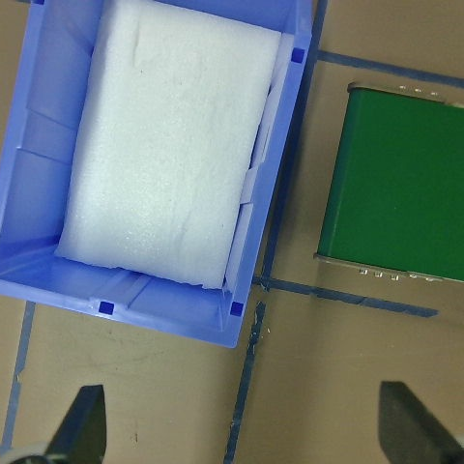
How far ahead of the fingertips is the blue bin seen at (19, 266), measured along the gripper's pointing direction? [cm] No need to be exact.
21 cm.
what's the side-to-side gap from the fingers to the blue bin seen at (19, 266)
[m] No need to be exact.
Left 0.16 m.
